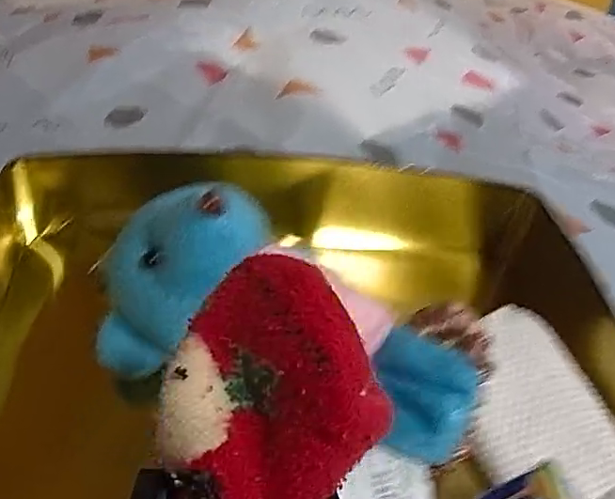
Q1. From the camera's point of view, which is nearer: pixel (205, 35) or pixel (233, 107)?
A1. pixel (233, 107)

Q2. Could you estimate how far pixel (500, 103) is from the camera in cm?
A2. 52.5

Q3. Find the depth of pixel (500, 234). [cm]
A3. 31.8

